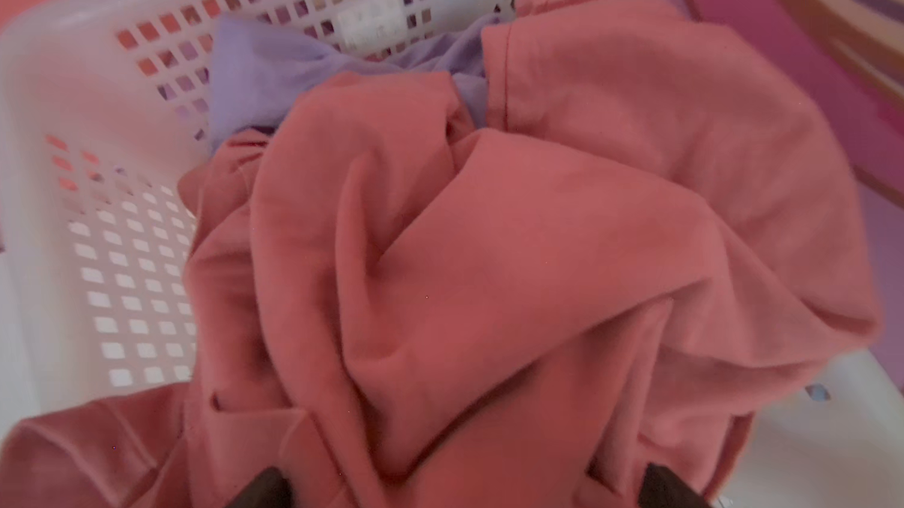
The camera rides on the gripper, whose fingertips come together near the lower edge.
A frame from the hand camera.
tool-frame planar end effector move to the crumpled dusty salmon-pink cotton t-shirt at (499,251) - right by 0.012 metres; up by 0.037 metres
sideways and up-down end effector shift to the pale lavender t-shirt at (262,75) - left by 0.104 metres; up by 0.072 metres
the white slatted plastic basket at (92,87) in-plane gripper correction - left by 0.174 metres; up by 0.069 metres
depth of the crumpled dusty salmon-pink cotton t-shirt at (499,251) - 0.116 metres
